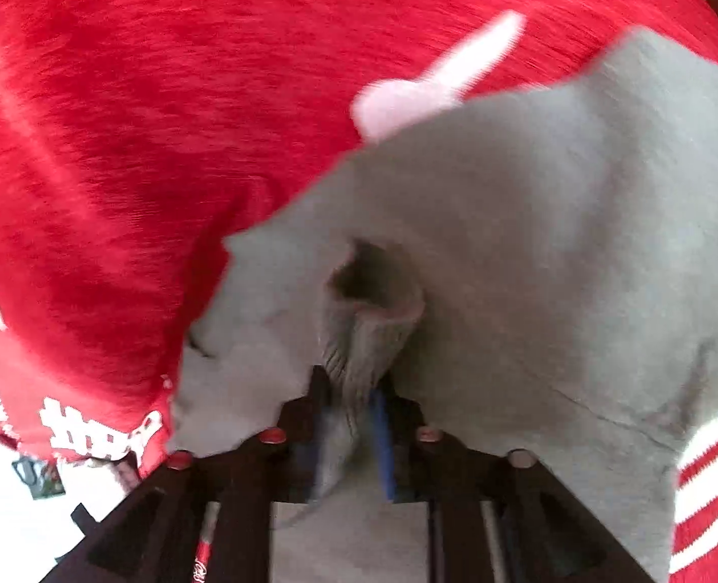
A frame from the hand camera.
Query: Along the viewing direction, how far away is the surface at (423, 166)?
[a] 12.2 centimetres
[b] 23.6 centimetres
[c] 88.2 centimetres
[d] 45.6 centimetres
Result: a
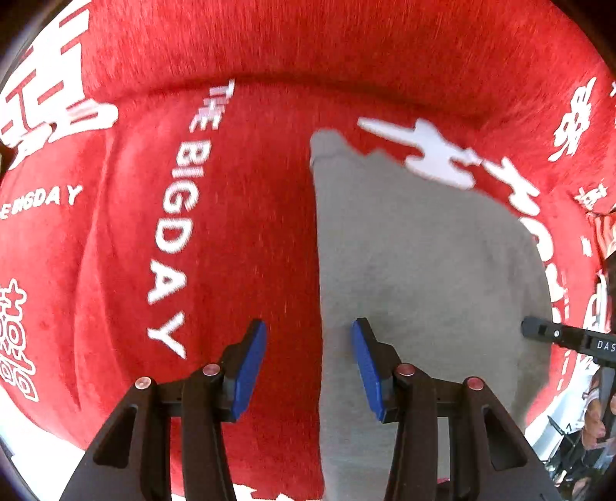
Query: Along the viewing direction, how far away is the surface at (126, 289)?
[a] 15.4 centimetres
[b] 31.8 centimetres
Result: a
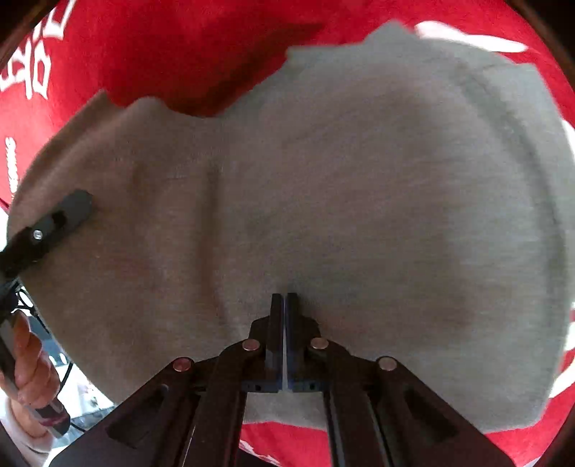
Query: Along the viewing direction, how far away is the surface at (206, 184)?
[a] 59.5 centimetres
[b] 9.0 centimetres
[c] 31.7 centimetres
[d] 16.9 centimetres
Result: d
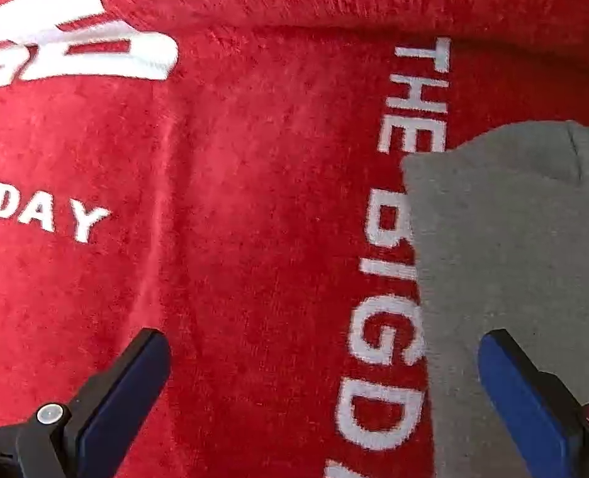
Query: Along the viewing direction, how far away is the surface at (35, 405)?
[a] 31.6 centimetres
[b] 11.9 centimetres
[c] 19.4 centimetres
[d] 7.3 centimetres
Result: c
